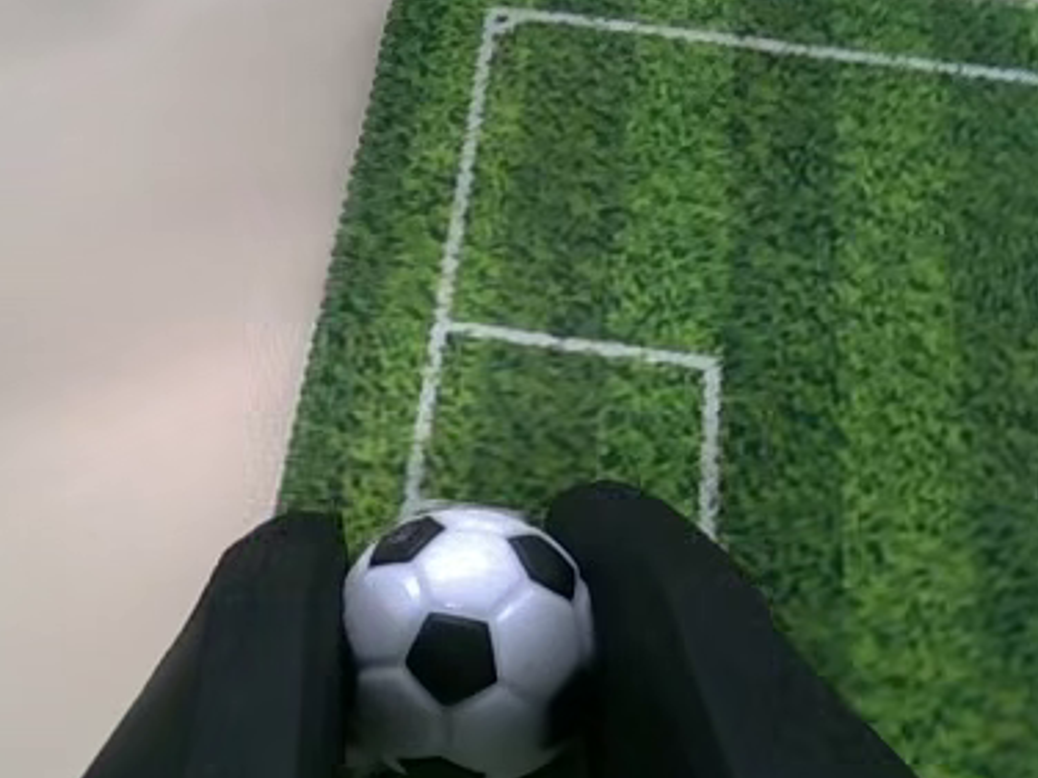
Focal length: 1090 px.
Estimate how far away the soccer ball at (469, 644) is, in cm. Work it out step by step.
True size ≈ 2.0 cm
Edge pixels: (469, 509), (469, 768)
Size in the image = 768 - 509 = 259 px
Depth = focal length × true size / size in the image = 1090 × 2.0 / 259 = 8.4 cm
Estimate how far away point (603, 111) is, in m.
0.13
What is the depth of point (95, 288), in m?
0.13
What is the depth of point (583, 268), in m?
0.12
